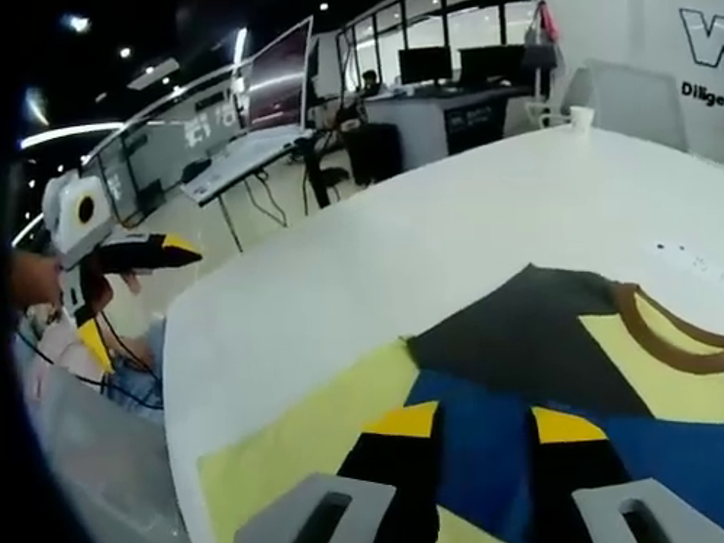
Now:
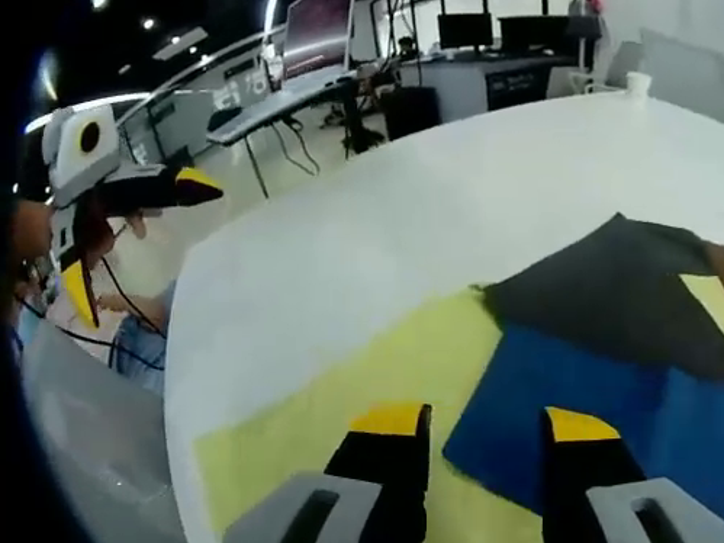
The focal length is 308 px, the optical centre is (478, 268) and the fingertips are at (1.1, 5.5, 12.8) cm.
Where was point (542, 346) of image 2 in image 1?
[448, 387]
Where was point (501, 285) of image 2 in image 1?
[420, 337]
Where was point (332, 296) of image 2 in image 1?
[296, 346]
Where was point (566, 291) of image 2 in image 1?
[472, 339]
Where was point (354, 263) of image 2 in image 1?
[313, 317]
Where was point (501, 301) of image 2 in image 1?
[420, 351]
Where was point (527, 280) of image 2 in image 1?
[441, 332]
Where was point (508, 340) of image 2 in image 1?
[420, 385]
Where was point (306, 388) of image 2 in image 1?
[274, 424]
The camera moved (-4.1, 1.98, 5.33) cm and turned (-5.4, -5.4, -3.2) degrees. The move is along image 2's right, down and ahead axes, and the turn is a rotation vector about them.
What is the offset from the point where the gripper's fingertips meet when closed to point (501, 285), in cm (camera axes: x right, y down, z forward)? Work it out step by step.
Match in image 1: (420, 337)
Lens distortion: small
Without the rotation = (420, 337) rotated by (5.4, 5.4, 3.2) degrees = (447, 304)
Shift in x = 447 - 501 = -54 px
Pixels from centre = 447 - 478 = -31 px
Depth = (focal length * move right - pixels from centre * move ahead) / shift = (308 * (-4.1) - (-31) * 5.33) / (-54) = (-1262.8 - (-165.23)) / (-54) = -1097.57 / (-54) = 20.3 cm
Right of the camera = (x - centre x) * depth / focal length = (501 - 478) * 20.3 / 308 = 1.5 cm
Down from the camera = (y - centre y) * depth / focal length = (285 - 268) * 20.3 / 308 = 1.1 cm
Offset = (right, down, depth) - fingertips = (1.5, 1.1, 20.3) - (1.1, 5.5, 12.8) = (0.4, -4.4, 7.5) cm
Between the fingers? no
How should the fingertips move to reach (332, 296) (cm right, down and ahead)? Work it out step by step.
Match in image 1: (296, 346)
Lens distortion: too large to triangulate
Estimated depth: about 21.7 cm
Right of the camera: about -11.2 cm
Down from the camera: about 2.2 cm
Offset = (right, down, depth) - fingertips = (-11.2, 2.2, 21.7) - (1.1, 5.5, 12.8) = (-12.3, -3.3, 8.9) cm
Between the fingers? no
